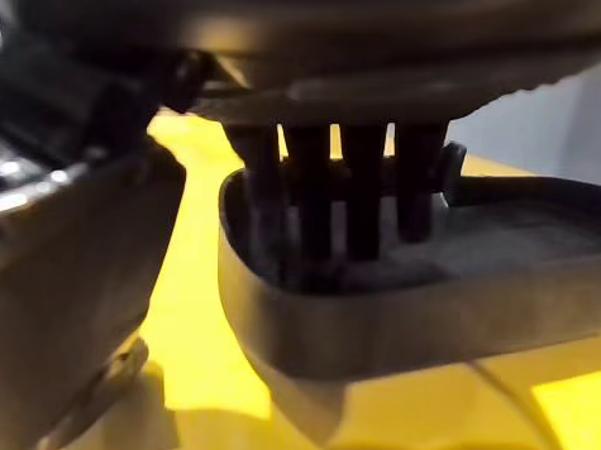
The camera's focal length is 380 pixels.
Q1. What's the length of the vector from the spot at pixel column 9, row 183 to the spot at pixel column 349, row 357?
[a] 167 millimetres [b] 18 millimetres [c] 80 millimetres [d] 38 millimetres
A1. [c]

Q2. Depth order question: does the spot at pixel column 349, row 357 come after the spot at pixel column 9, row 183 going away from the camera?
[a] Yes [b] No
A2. [a]

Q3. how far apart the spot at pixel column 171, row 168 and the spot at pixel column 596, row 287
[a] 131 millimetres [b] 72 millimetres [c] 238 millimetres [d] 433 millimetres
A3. [a]

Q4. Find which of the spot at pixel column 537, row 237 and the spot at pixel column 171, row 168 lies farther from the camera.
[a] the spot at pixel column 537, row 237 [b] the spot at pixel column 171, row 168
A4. [a]

